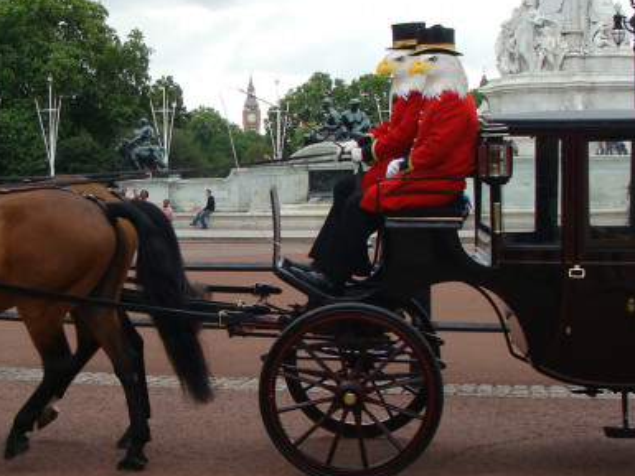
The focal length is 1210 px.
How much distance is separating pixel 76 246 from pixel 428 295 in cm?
241

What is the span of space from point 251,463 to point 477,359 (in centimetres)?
489

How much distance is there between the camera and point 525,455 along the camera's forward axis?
7431 millimetres

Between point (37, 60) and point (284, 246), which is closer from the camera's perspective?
point (284, 246)

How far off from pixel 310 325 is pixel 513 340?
159 centimetres

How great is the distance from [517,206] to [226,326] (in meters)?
1.87

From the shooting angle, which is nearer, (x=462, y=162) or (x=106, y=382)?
(x=462, y=162)

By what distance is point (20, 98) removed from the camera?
67.9 meters

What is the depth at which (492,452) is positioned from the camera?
297 inches

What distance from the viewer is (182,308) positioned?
722 cm

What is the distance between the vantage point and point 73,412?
346 inches

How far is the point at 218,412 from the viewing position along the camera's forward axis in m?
8.82

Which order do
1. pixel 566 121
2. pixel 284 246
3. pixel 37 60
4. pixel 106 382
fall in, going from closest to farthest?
1. pixel 566 121
2. pixel 106 382
3. pixel 284 246
4. pixel 37 60

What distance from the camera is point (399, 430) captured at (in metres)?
7.86

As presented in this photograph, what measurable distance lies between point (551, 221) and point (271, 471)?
84.1 inches

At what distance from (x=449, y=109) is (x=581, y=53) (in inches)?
1589

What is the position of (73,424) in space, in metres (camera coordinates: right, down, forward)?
(-1.71, 1.31, 8.37)

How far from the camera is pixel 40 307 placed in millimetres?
7051

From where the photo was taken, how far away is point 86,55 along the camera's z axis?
6959cm

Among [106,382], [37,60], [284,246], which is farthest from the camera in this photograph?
[37,60]

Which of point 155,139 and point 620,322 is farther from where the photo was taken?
point 155,139

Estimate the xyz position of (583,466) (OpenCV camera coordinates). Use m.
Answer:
(1.54, 1.34, 7.15)

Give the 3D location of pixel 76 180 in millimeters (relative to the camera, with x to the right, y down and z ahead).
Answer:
(-1506, -362, 7490)
